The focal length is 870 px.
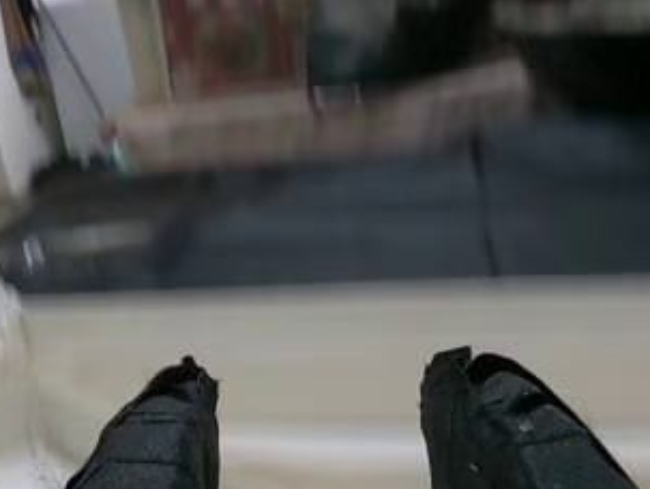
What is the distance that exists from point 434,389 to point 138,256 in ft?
1.71

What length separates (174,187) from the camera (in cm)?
77.1

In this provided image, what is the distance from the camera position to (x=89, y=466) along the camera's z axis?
8.1cm

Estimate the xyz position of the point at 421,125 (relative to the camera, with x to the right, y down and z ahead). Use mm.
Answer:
(120, -146, 1128)

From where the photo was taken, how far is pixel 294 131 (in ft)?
3.69

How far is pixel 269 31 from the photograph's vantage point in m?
1.12

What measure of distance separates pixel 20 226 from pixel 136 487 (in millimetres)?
682

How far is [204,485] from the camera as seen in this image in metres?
0.09

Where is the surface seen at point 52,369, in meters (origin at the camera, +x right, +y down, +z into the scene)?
(-0.121, 0.056, 0.383)

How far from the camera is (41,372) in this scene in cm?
38.0

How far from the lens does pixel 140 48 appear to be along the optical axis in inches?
44.72

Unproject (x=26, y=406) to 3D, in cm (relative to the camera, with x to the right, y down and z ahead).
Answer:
(-12.9, 7.0, 37.0)

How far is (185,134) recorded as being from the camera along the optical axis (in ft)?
3.68

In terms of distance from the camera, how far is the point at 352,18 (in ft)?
3.60
